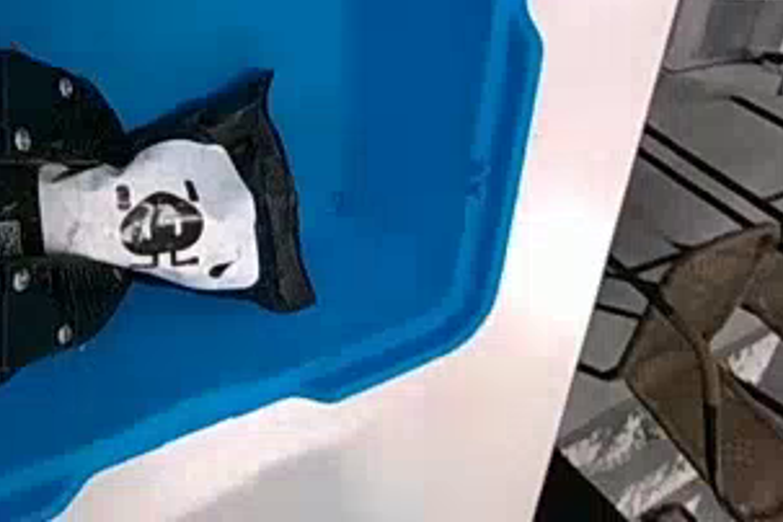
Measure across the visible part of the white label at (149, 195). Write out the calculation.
Actual size ~ 4.0 cm
Endpoints: (149, 146), (149, 275)
Size in the image = 275 - 146 = 129 px
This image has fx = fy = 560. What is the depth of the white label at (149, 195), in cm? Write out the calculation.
Depth = focal length * actual size / size in the image = 560 * 4.0 / 129 = 17.4 cm
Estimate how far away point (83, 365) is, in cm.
19.3
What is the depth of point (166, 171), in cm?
17.4
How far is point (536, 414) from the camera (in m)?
0.45
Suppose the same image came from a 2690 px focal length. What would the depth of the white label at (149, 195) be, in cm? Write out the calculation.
Depth = focal length * actual size / size in the image = 2690 * 4.0 / 129 = 83.4 cm
